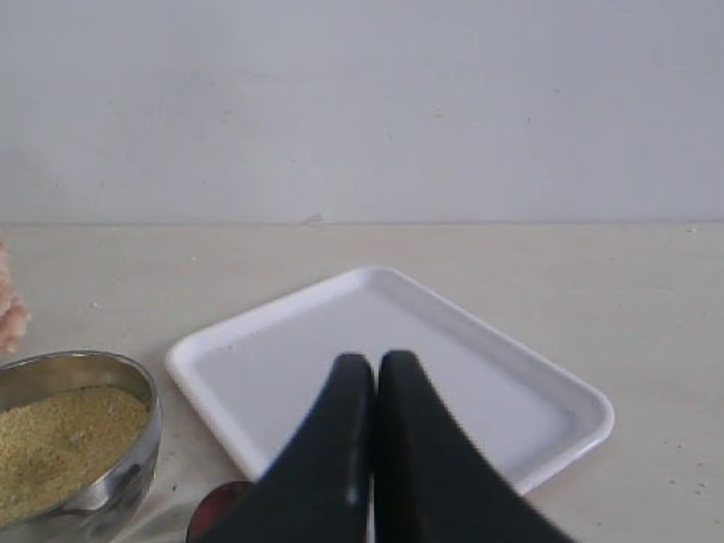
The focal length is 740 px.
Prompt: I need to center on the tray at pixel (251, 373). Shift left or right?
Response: left

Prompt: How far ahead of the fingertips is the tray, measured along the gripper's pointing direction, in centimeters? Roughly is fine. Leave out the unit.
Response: 34

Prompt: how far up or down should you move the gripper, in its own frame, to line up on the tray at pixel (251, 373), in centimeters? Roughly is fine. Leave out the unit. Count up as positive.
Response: -21

